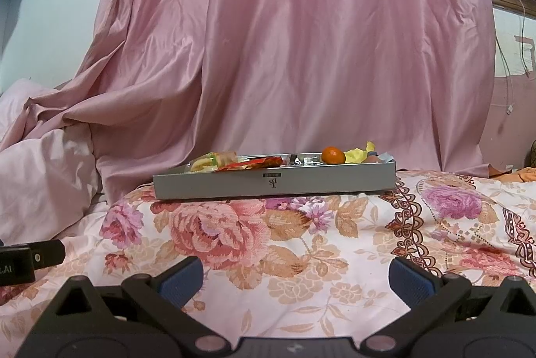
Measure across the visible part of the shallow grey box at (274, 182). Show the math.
Physical size ≈ 3.6 cm
Endpoints: (274, 167), (274, 195)
Size in the image = 195 − 167 = 28 px
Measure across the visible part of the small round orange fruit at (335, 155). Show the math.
Physical size ≈ 3.4 cm
Endpoints: (321, 155), (345, 155)
Size in the image = 345 − 321 = 24 px
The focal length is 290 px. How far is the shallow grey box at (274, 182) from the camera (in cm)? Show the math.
Distance = focal length × physical size ÷ size in the image = 290 × 3.6 ÷ 28 = 37.3 cm
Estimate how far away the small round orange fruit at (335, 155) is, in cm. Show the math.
Distance = focal length × physical size ÷ size in the image = 290 × 3.4 ÷ 24 = 41.1 cm
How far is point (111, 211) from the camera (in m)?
0.404
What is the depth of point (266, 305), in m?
0.277
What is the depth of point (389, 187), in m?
0.373
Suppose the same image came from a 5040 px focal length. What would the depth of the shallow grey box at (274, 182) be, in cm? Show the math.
Distance = focal length × physical size ÷ size in the image = 5040 × 3.6 ÷ 28 = 648.0 cm
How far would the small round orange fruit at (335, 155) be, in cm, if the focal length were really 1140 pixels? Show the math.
Distance = focal length × physical size ÷ size in the image = 1140 × 3.4 ÷ 24 = 161.5 cm
